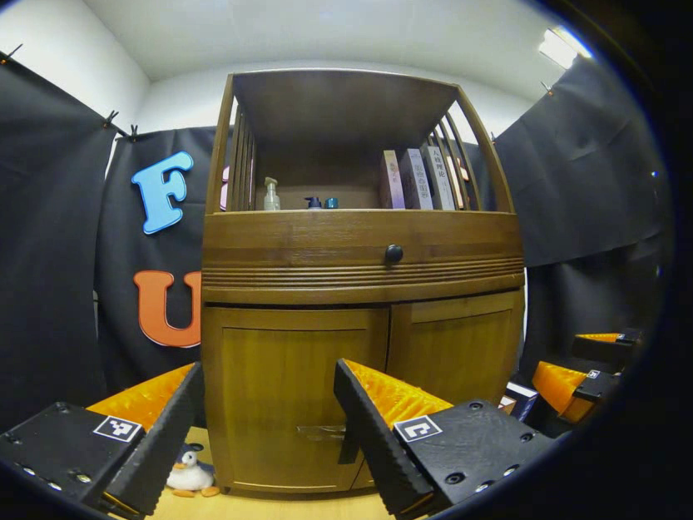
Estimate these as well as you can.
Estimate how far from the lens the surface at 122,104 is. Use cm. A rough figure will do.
92
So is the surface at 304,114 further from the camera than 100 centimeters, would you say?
No.
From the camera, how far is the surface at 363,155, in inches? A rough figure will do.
32
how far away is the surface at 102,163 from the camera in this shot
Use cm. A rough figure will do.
58
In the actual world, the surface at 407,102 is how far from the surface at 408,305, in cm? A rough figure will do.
60
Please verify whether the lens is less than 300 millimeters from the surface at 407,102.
No.
